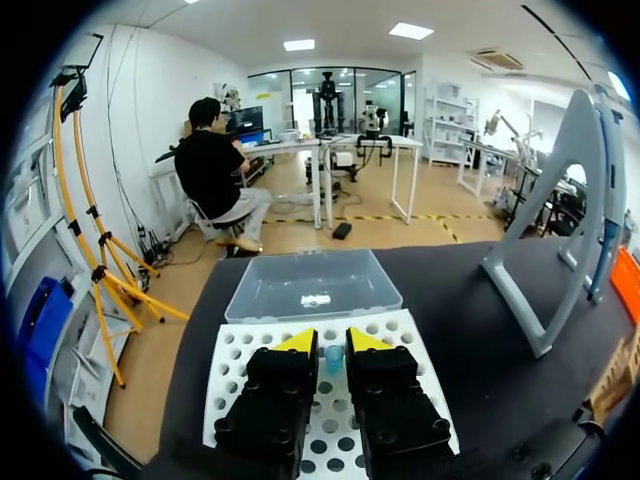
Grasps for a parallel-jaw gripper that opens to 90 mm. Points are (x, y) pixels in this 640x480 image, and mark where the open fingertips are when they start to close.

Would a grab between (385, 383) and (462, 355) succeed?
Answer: No

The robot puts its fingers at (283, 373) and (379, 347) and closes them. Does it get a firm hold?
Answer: Yes

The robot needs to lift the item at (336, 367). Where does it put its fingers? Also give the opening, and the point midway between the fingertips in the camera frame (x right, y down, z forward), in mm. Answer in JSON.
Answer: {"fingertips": [[303, 365], [359, 351]], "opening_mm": 31, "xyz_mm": [1, 58, 104]}

